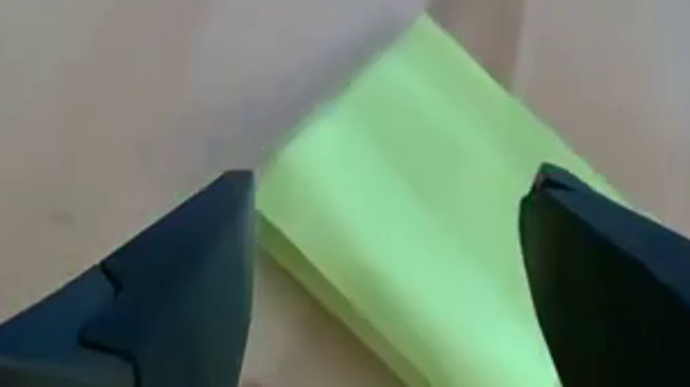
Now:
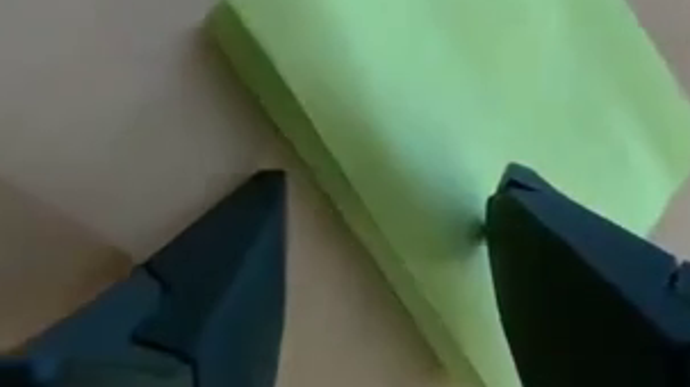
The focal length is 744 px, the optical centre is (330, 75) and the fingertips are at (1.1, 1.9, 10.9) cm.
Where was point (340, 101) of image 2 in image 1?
[339, 252]
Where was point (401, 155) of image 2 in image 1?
[393, 280]
